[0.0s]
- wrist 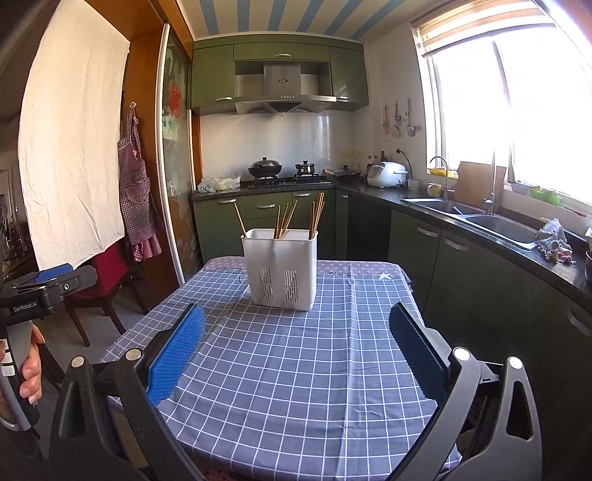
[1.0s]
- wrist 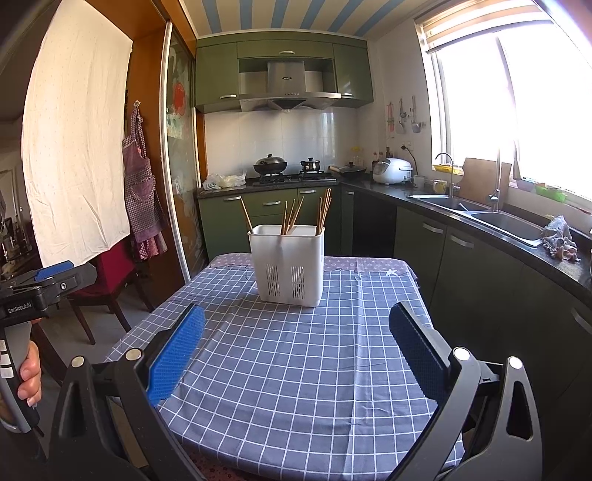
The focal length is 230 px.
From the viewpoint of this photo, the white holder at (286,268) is 43.7 cm away.
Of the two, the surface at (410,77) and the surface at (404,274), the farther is the surface at (410,77).
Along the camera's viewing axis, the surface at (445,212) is 82.3 cm out.
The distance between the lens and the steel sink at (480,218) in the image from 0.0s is 81.8 cm.
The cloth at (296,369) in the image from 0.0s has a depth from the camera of 31.4 cm.
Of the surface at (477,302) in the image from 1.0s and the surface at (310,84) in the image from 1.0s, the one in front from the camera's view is the surface at (477,302) in the image from 1.0s.
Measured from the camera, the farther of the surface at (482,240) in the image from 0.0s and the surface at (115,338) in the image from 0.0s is the surface at (115,338) in the image from 0.0s.
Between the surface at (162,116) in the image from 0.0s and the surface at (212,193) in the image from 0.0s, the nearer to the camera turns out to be the surface at (162,116) in the image from 0.0s.
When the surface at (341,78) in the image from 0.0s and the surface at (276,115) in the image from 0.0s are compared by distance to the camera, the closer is the surface at (341,78) in the image from 0.0s.
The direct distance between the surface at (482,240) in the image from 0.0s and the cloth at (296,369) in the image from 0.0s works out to 72.6 cm.
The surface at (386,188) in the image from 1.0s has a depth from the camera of 145.4 cm.
